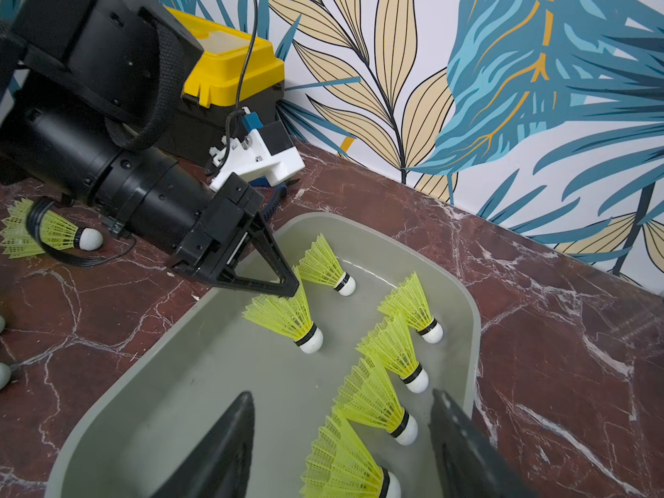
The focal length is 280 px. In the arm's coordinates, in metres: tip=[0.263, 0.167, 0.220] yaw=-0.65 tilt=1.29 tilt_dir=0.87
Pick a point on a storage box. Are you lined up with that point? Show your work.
Storage box: at (473, 328)
Spot straight below the gripper: below the picture
Offset right in the picture ≈ 0.169 m
Offset up in the picture ≈ 0.132 m
Picture right, in the arm's axes = (cos(yaw), sin(yaw)) = (cos(-0.65), sin(-0.65)) = (0.796, -0.605)
Picture up, in the arm's axes = (-sin(yaw), cos(yaw)) = (0.605, 0.796)
Move = offset right * picture right + offset up * picture up = 0.169 * (0.796, -0.605) + 0.132 * (0.605, 0.796) = (0.214, 0.003) m
New position = tip + move = (0.263, 0.167) + (0.214, 0.003) = (0.477, 0.170) m
Length of the move = sqrt(0.214^2 + 0.003^2) = 0.214 m
Lined up (within 0.02 m)? 0.214 >= 0.02, so no
